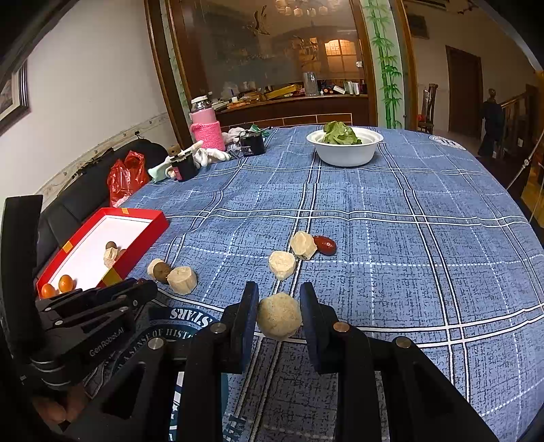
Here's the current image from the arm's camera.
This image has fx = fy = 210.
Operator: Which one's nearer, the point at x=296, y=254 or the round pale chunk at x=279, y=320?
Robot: The round pale chunk at x=279, y=320
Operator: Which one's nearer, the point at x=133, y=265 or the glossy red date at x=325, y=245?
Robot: The glossy red date at x=325, y=245
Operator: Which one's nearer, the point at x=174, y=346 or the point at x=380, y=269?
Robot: The point at x=174, y=346
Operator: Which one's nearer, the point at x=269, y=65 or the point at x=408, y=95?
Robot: The point at x=408, y=95
